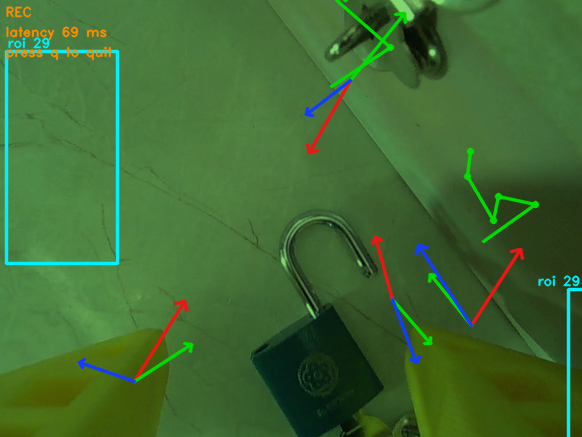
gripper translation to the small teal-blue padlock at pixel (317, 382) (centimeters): 0.8 to the right, 1.1 down and 0.0 back
